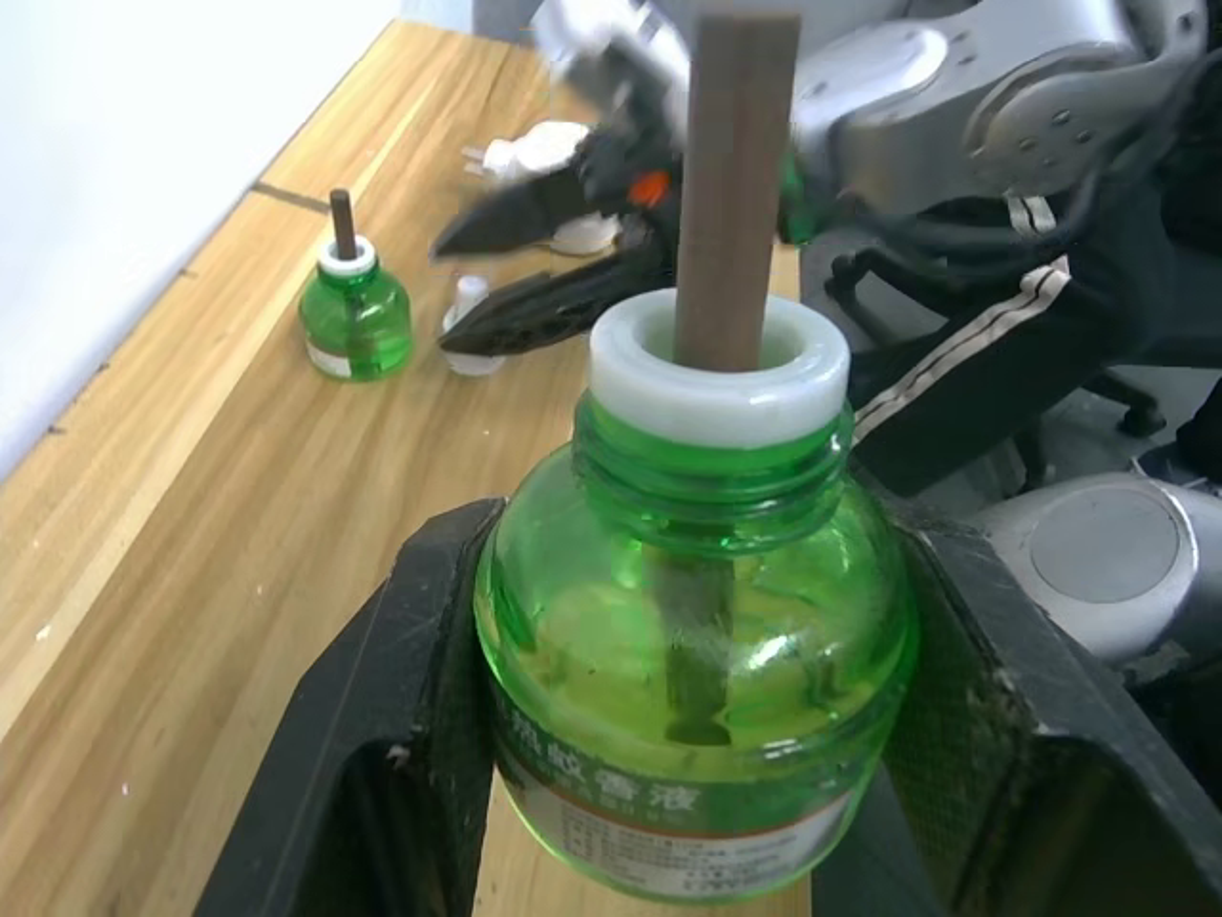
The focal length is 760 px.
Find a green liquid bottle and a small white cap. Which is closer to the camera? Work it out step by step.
Green liquid bottle: pixel (354, 310), depth ~ 29.7 cm
Small white cap: pixel (774, 405), depth ~ 6.0 cm
Compare the depths: 6.0 < 29.7
Closer to the camera: small white cap
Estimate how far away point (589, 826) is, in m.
0.07
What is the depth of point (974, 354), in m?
0.90
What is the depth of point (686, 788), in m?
0.06
